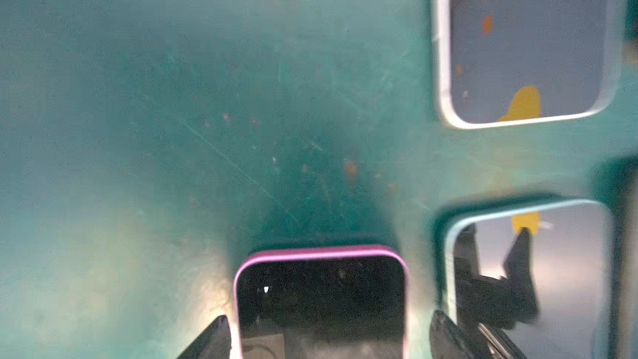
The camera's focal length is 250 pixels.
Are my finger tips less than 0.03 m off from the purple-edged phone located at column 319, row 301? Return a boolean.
true
